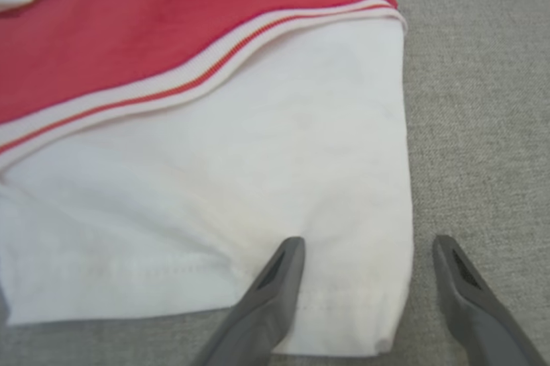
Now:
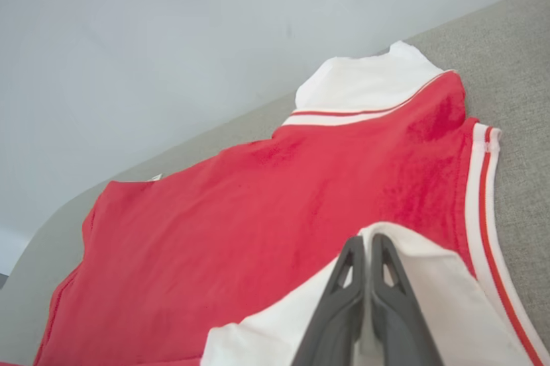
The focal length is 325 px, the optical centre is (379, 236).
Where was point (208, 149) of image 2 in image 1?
out of view
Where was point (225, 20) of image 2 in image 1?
out of view
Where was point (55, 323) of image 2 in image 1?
out of view
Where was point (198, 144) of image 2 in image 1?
out of view
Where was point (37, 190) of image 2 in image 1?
out of view
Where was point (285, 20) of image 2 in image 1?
out of view
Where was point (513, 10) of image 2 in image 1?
out of view
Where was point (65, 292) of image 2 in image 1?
out of view
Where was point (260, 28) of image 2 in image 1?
out of view
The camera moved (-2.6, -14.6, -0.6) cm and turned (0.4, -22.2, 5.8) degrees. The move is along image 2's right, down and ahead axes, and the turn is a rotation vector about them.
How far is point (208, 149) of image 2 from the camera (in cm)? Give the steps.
In image 1: out of view, so can't triangulate
Estimated depth ≈ 36.8 cm
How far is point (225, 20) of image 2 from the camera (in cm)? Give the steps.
In image 1: out of view, so can't triangulate
Estimated depth ≈ 45.5 cm
